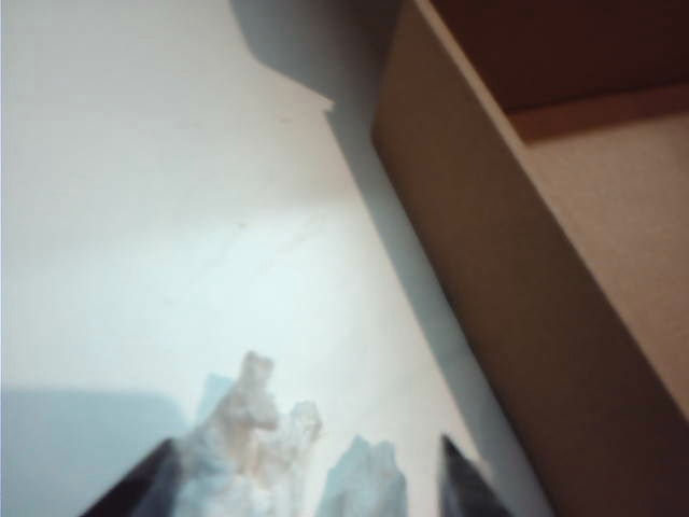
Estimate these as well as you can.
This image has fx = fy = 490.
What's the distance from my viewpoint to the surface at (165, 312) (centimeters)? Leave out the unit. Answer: 14.2
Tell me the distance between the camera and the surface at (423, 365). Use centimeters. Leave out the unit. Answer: 14.9
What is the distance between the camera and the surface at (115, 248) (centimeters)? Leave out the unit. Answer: 14.9
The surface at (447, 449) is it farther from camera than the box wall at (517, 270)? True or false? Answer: false
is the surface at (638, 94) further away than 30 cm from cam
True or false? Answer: false
